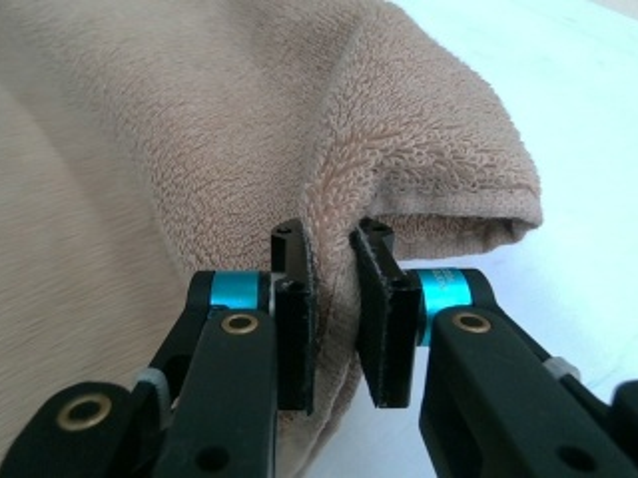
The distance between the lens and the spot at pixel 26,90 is 25 cm.
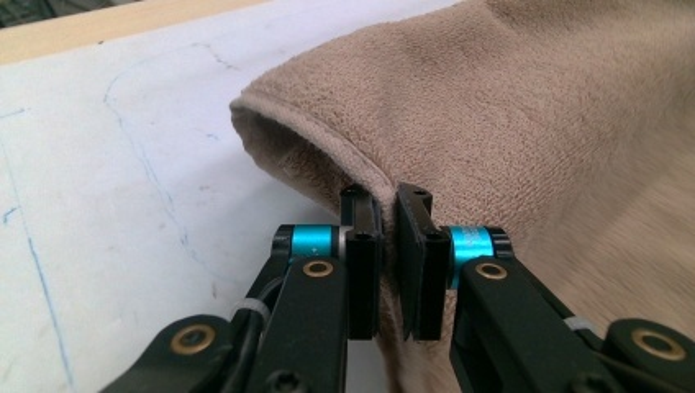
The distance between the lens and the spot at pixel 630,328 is 6 cm.
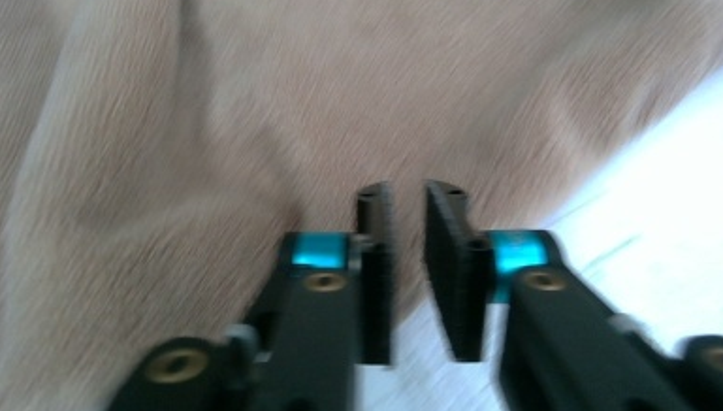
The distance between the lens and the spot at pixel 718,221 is 15 cm.
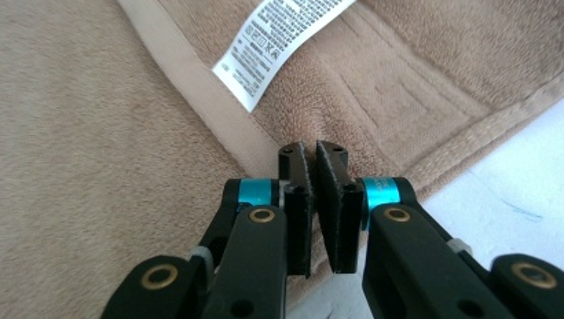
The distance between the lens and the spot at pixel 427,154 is 12 cm.
